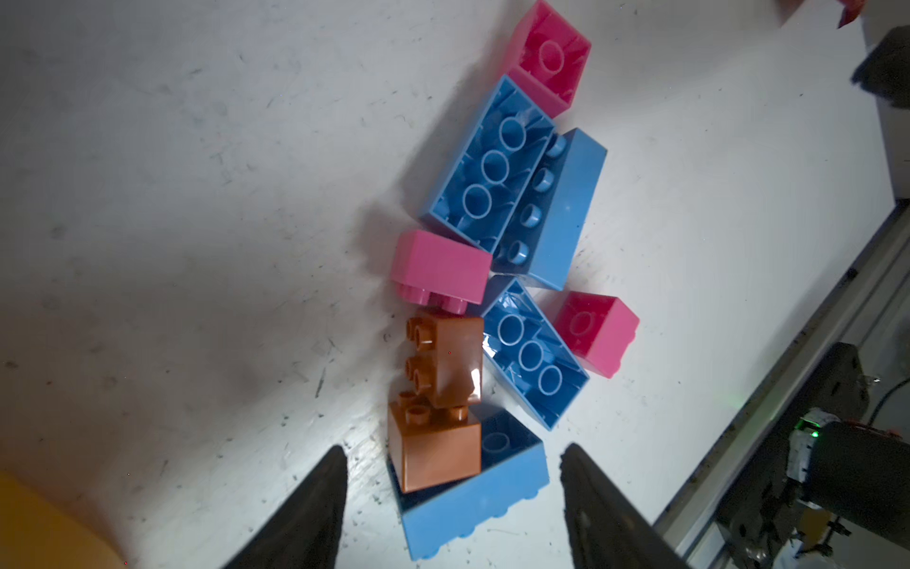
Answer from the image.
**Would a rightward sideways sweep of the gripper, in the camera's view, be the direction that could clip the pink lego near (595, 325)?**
yes

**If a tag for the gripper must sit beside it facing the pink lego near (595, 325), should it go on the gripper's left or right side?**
right

